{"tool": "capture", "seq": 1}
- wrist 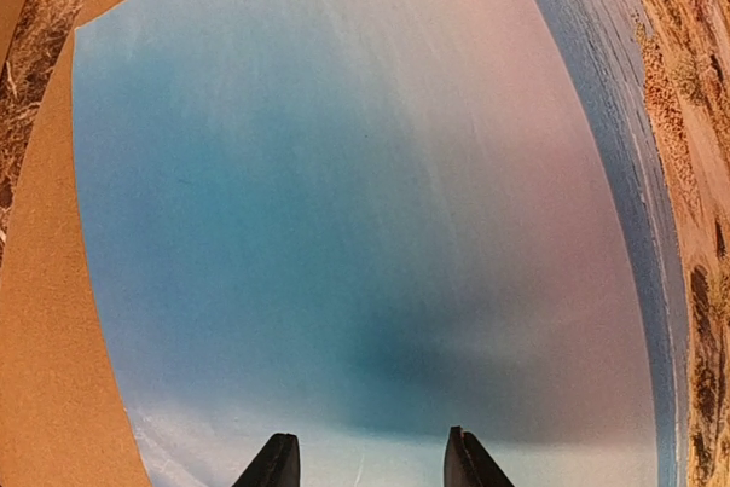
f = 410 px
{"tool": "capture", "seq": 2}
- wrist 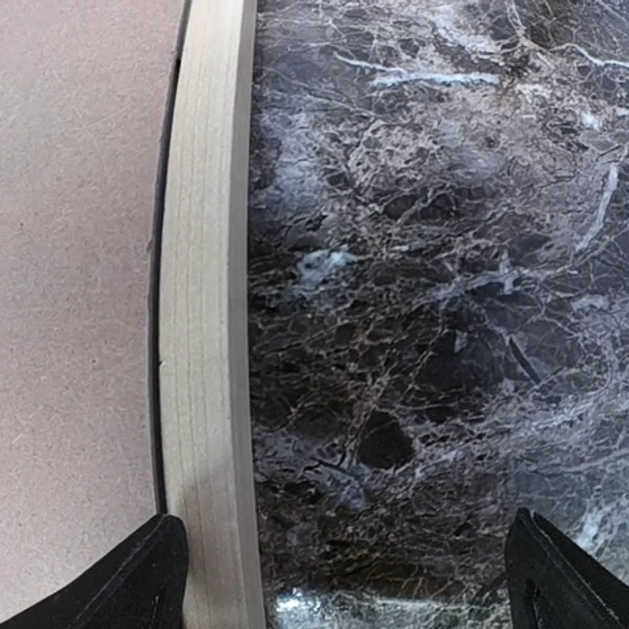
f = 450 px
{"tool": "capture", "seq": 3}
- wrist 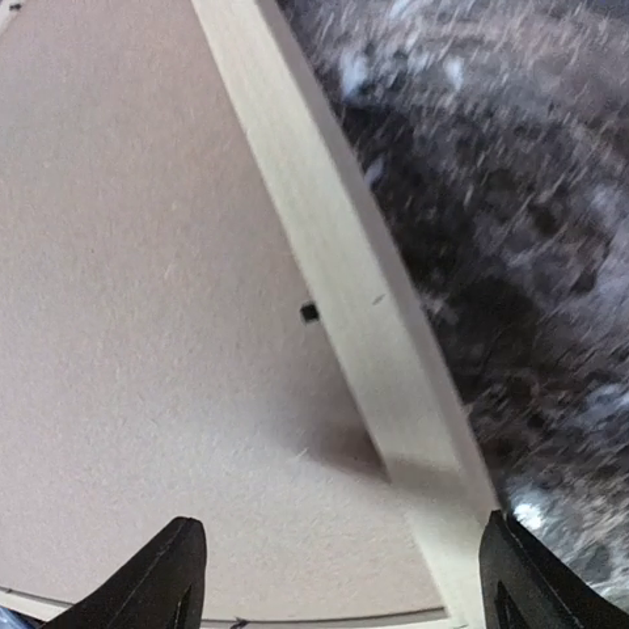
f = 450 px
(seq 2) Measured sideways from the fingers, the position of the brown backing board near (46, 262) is 9.3 centimeters to the left.
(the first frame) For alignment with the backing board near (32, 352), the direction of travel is left.
